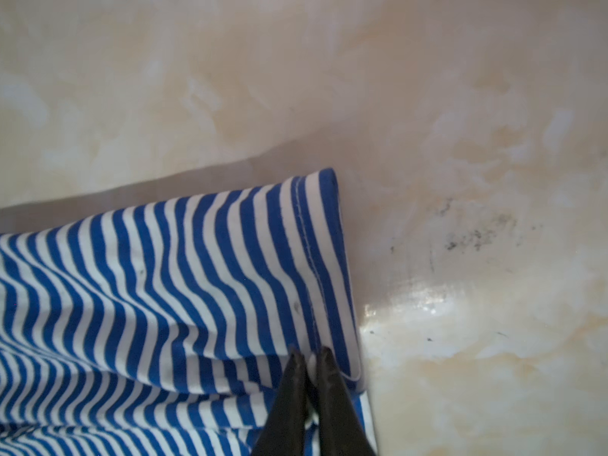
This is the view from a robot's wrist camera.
**Which one is closer up, the spot at (x=41, y=302) or the hem @ (x=320, y=244)?**
the hem @ (x=320, y=244)

**Estimate, in the real 3D scene, the distance from the spot at (x=562, y=119) to the hem @ (x=320, y=244). In cm, please.**
9 cm

**Which sits in front relative to the camera, the spot at (x=528, y=63) or the spot at (x=448, y=300)?**
the spot at (x=528, y=63)

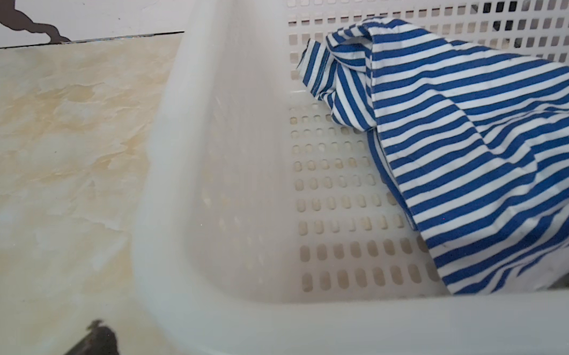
**Which one is closer up, the white perforated basket @ (x=349, y=331) or the spot at (x=547, y=78)?**
the white perforated basket @ (x=349, y=331)

**Estimate, in the real 3D scene, the distance from the white perforated basket @ (x=349, y=331) to the spot at (x=547, y=78). In cm, please.**
23 cm

**Which sits in front relative to the camera, the spot at (x=137, y=182) or the spot at (x=542, y=142)?**
the spot at (x=542, y=142)

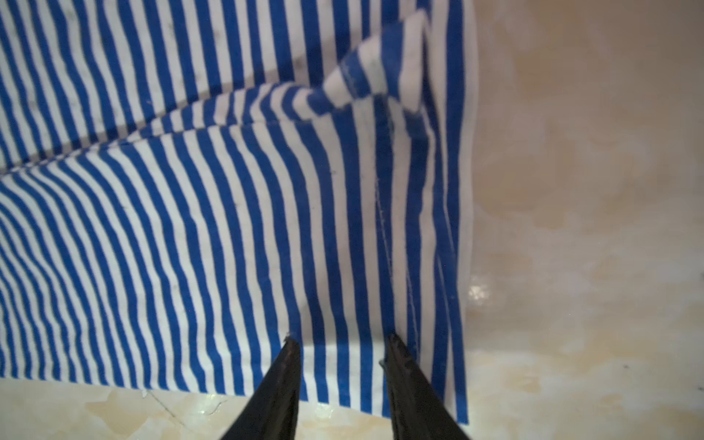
**Which one is closer up, the spot at (x=460, y=107) or the cloth @ (x=191, y=228)?**
the spot at (x=460, y=107)

**Estimate, in the real 3D scene, the distance from the spot at (x=216, y=26) to the cloth @ (x=191, y=228). In cm, please.**
7 cm

**Which sits in front relative to the camera, the spot at (x=357, y=420) or the spot at (x=216, y=26)?**
the spot at (x=216, y=26)

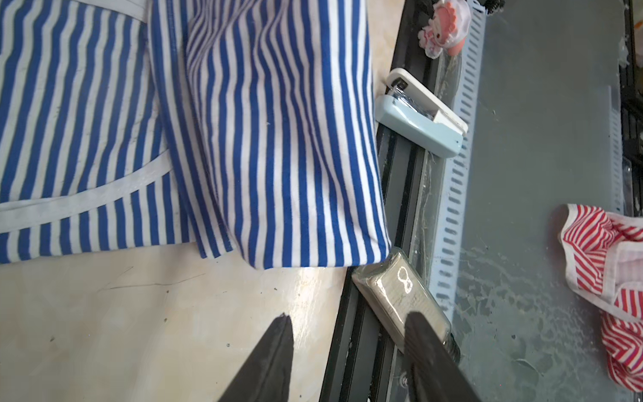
**Which one is closer up, the spot at (x=447, y=219) or the spot at (x=33, y=94)?**
the spot at (x=33, y=94)

**Estimate, in the real 3D scene, the distance from the spot at (x=93, y=149) to the spot at (x=33, y=94). In cm, please.**
5 cm

**Which sits in front relative to the camera, the spot at (x=150, y=3) or the red-striped garment @ (x=632, y=293)?**
the spot at (x=150, y=3)

